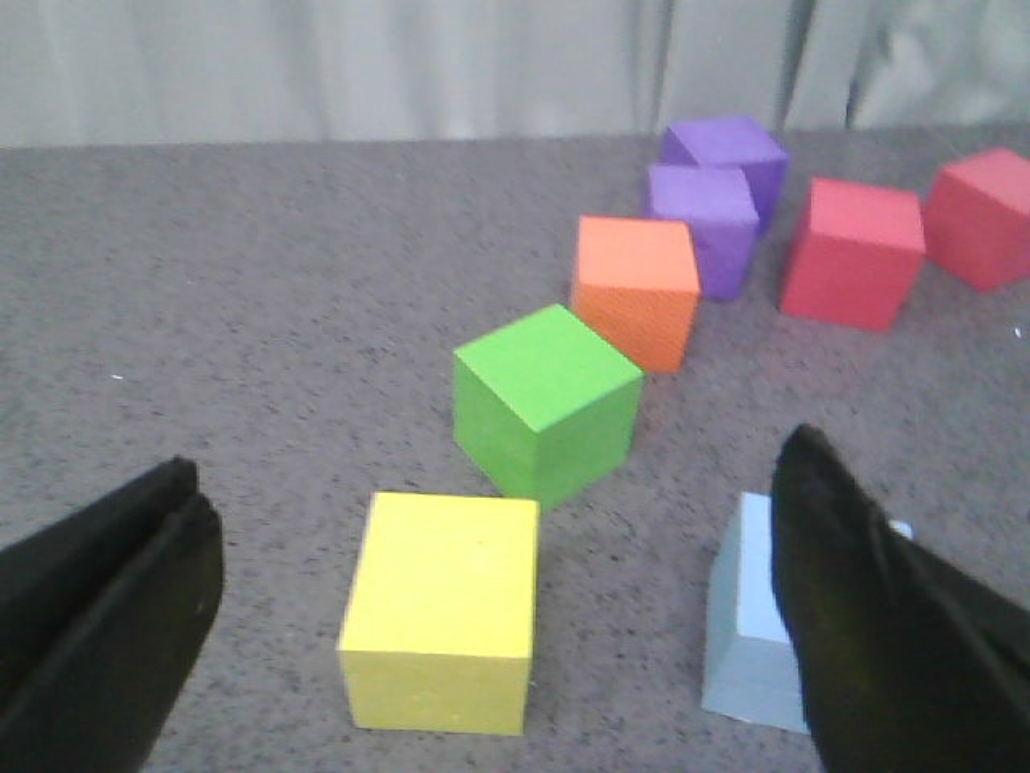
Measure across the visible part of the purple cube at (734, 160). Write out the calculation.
True span ≈ 8.0 cm
Opposite edges: (679, 123), (780, 192)
Span in pixels = √((780 - 679)² + (192 - 123)²) = 122 px
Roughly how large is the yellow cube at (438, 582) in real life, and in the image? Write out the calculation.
True span ≈ 8.2 cm
Opposite edges: (431, 729), (443, 496)
Span in pixels = √((443 - 431)² + (729 - 496)²) = 233 px
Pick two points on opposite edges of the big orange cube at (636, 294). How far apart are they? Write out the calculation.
True span ≈ 6.1 cm
Opposite edges: (574, 291), (697, 298)
Span in pixels = √((697 - 574)² + (298 - 291)²) = 123 px
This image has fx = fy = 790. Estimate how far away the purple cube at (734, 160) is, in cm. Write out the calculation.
Depth = focal length × true span / span in pixels = 790 × 8.0 / 122 = 51.8 cm
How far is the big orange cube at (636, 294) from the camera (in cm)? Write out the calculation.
Depth = focal length × true span / span in pixels = 790 × 6.1 / 123 = 39.2 cm
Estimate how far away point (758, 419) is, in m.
0.41
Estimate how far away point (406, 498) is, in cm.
28.9
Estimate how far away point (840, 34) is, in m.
0.61
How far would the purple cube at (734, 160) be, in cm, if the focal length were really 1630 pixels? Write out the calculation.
Depth = focal length × true span / span in pixels = 1630 × 8.0 / 122 = 106.9 cm
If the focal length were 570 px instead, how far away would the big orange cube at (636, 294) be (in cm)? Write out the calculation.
Depth = focal length × true span / span in pixels = 570 × 6.1 / 123 = 28.3 cm
